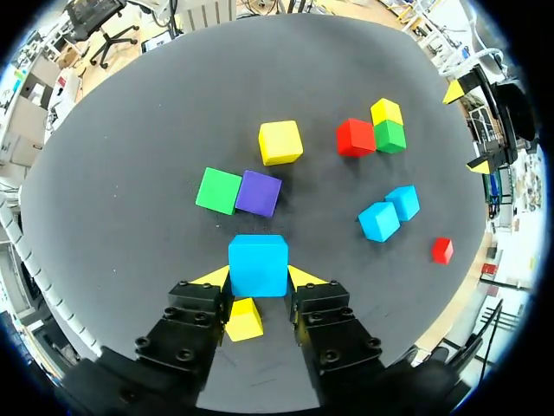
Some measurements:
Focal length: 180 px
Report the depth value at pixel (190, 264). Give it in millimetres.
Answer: Roughly 159 millimeters.
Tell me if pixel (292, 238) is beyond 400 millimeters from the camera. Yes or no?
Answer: No
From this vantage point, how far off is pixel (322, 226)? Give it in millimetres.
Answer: Pixel (322, 226) sits about 174 millimeters away.
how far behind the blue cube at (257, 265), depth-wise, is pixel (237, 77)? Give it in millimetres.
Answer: My estimate is 86 millimeters.
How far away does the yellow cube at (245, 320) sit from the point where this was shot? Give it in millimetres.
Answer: Around 132 millimeters.
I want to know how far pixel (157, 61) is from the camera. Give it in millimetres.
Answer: It's 159 millimeters away.
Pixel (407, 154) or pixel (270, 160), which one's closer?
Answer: Going with pixel (270, 160).
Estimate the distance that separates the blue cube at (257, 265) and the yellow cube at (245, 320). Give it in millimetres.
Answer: It comes to 86 millimeters.
